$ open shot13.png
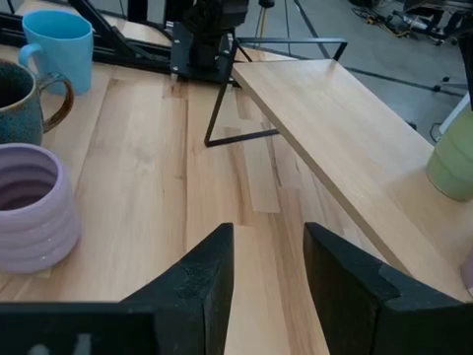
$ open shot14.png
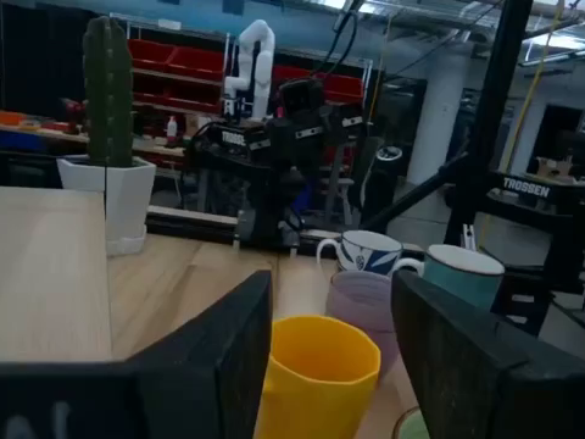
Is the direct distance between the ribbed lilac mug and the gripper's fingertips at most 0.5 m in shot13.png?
Yes.
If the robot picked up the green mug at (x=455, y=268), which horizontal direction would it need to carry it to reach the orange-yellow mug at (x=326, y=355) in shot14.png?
Left.
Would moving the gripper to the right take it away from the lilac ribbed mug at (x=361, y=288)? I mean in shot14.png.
No.
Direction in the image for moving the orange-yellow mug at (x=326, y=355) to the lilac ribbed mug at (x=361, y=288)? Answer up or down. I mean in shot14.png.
Up.
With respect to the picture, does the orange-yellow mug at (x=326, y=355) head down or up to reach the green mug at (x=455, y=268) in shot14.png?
Up.
